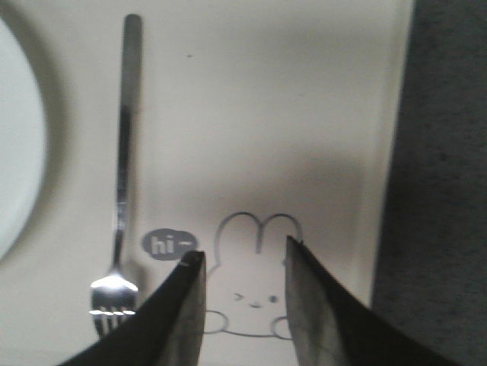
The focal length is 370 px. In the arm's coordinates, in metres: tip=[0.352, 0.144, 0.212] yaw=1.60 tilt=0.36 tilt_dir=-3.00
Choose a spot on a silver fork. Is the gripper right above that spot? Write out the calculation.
Silver fork: at (114, 293)
Going straight down, the gripper lands at: (256, 230)
Gap right in the picture ≈ -0.077 m
Gap up in the picture ≈ -0.031 m
Picture right, in the arm's axes = (cos(yaw), sin(yaw)) = (cos(1.60), sin(1.60)) = (-0.029, 1.000)
Picture up, in the arm's axes = (-sin(yaw), cos(yaw)) = (-1.000, -0.029)
Move = gap right * picture right + gap up * picture up = -0.077 * (-0.029, 1.000) + (-0.031) * (-1.000, -0.029) = (0.033, -0.076) m
Goal = tip + move = (0.352, 0.144) + (0.033, -0.076) = (0.385, 0.068) m
Distance to move = sqrt(0.033^2 + (-0.076)^2) = 0.083 m
Lined up (within 0.02 m)? 0.083 >= 0.02, so no
